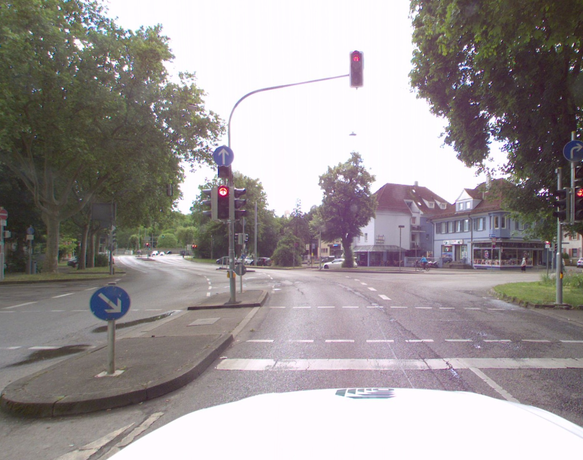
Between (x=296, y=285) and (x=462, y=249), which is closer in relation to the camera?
(x=296, y=285)

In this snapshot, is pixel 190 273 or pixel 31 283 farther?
pixel 190 273

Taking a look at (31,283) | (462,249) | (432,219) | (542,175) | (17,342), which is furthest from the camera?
(432,219)

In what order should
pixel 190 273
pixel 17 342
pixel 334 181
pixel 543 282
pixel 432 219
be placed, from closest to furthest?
pixel 17 342 → pixel 543 282 → pixel 190 273 → pixel 334 181 → pixel 432 219

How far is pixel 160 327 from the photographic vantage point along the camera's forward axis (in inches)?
329

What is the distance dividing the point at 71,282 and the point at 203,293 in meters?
12.6

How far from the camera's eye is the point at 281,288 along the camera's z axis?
16.6 metres

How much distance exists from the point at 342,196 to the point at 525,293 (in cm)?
2236

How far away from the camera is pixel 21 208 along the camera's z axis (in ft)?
105

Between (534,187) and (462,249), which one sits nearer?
(534,187)

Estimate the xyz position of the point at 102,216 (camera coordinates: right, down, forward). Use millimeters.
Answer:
(-13262, -877, 29395)

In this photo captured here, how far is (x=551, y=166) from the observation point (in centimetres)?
1139

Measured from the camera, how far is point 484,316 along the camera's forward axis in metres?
8.02

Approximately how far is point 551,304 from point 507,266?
3504cm

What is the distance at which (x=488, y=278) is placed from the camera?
80.8ft

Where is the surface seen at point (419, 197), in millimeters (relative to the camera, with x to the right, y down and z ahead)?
(22635, -5668, 60701)

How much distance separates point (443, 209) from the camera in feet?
195

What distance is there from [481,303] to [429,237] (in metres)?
50.6

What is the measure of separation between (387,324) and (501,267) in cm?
3874

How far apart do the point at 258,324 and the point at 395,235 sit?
5134 centimetres

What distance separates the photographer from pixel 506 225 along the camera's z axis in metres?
39.0

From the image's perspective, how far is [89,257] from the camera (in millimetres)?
43636

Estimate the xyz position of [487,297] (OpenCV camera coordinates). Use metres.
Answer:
(7.29, 2.46, 12.15)
